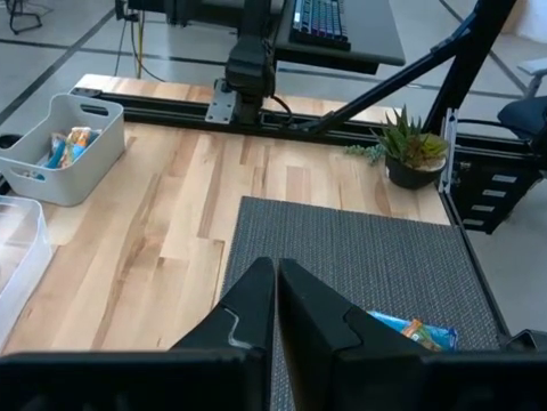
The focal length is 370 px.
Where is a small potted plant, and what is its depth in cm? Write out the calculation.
Position in the image: (414, 148)
Opposite edges: (381, 134), (435, 178)
Size in pixels = √((435 − 381)² + (178 − 134)²) = 70 px
Physical size ≈ 11.7 cm
Depth = focal length × physical size / size in pixels = 370 × 11.7 / 70 = 61.8 cm
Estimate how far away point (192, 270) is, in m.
0.508
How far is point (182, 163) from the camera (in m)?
0.669
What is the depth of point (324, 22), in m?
0.990
